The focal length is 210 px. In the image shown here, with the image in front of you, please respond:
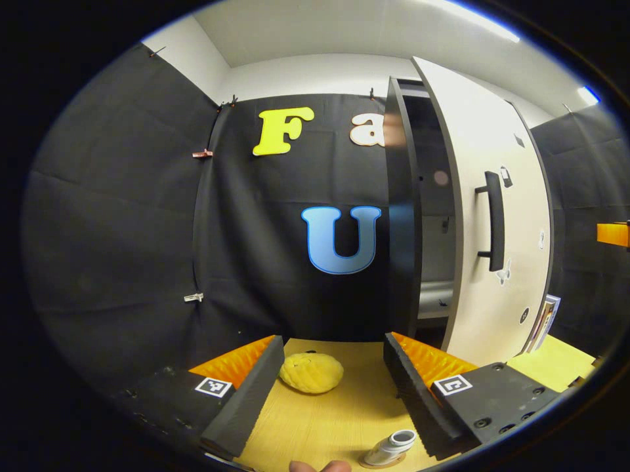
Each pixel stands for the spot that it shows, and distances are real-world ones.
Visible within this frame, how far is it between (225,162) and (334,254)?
0.71 meters

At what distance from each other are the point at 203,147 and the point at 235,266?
69.1 cm

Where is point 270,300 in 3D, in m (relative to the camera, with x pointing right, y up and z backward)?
(-0.193, -0.311, -0.843)

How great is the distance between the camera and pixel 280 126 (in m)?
0.90

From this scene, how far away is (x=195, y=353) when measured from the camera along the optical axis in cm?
68.7

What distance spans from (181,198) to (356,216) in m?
0.74

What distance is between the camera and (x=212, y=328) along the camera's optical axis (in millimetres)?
809

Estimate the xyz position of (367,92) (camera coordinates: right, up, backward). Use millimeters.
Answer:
(276, 941, -910)

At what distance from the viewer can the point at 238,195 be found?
0.87 metres

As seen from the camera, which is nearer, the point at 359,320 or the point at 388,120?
the point at 388,120

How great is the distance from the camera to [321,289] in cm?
82.4

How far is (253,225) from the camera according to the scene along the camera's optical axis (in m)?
0.86

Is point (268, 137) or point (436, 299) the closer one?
point (436, 299)

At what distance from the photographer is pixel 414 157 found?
1.155ft

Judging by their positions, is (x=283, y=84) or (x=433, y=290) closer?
(x=433, y=290)

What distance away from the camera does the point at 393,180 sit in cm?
55.1

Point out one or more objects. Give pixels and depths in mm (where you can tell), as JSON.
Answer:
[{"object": "pale cabinet door", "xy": [491, 216]}, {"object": "wooden table", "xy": [319, 427]}, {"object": "yellow knobbly toy", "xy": [312, 372], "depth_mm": 454}, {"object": "small pale bottle", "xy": [390, 447]}]

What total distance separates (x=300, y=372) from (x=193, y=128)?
3.914 feet
